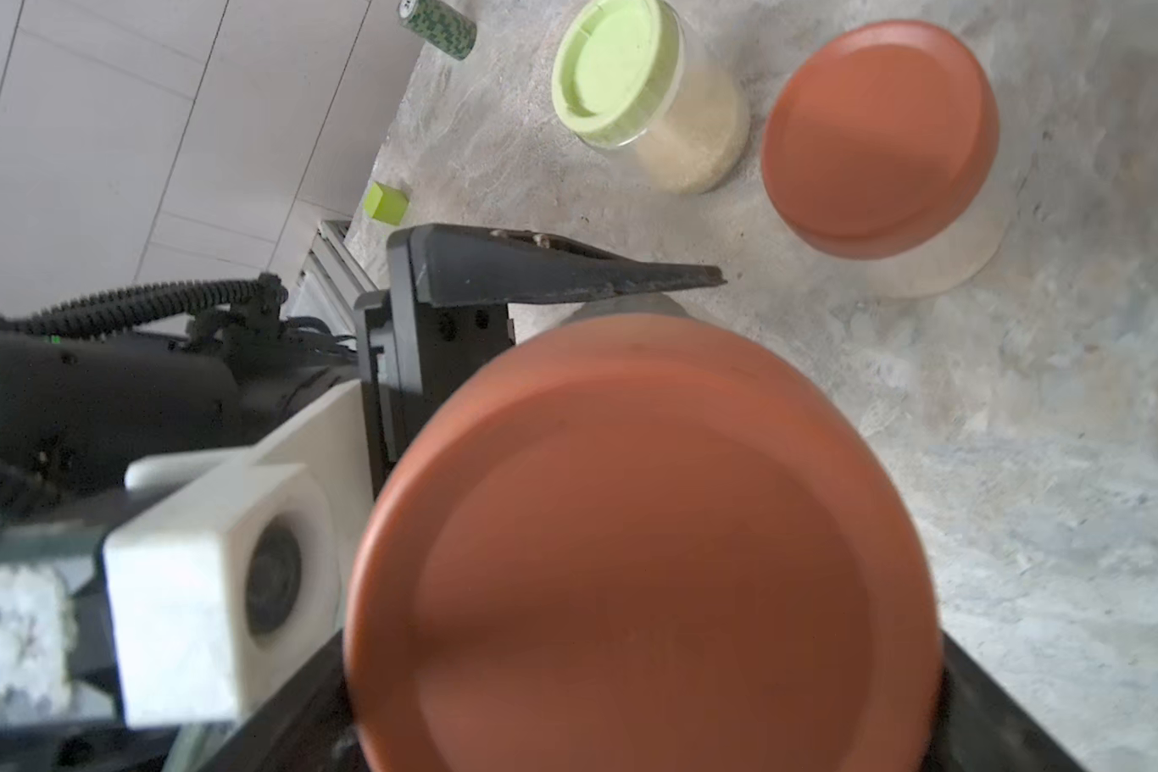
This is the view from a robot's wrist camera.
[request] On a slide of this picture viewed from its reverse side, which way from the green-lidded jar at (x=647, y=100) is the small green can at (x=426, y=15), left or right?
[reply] right
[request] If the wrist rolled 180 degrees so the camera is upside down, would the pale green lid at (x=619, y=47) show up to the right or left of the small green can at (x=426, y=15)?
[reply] left
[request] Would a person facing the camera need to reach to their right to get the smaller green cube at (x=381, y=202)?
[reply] yes
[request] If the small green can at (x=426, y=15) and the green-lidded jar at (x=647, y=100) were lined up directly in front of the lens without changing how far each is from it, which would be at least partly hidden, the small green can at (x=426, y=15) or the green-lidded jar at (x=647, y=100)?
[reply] the small green can
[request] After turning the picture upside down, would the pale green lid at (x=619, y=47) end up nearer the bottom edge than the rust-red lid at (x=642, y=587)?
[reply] yes
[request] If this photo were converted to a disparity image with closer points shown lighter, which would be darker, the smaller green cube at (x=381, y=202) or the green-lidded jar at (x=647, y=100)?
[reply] the smaller green cube
